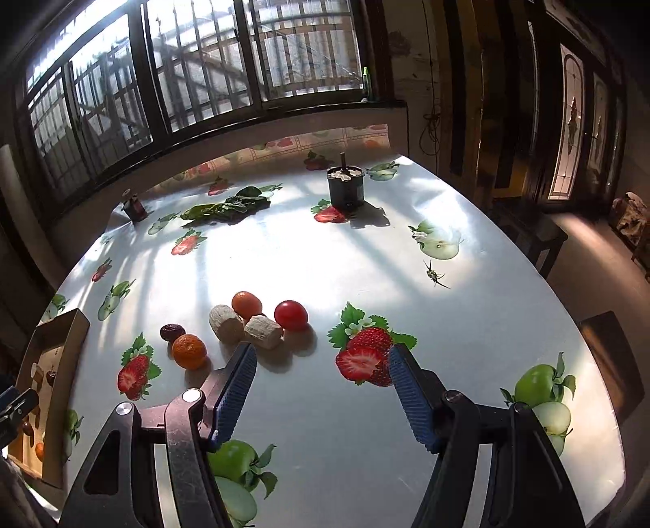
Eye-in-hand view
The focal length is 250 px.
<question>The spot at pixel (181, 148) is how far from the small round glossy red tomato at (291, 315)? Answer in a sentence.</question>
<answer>The small round glossy red tomato at (291, 315) and the spot at pixel (181, 148) sit about 51.9 inches from each other.</answer>
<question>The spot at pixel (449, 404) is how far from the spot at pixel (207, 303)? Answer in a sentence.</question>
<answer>The spot at pixel (207, 303) and the spot at pixel (449, 404) sit about 11.3 inches from each other.</answer>
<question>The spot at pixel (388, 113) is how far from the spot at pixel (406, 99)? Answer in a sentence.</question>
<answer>The spot at pixel (406, 99) and the spot at pixel (388, 113) sit about 5.8 inches from each other.</answer>
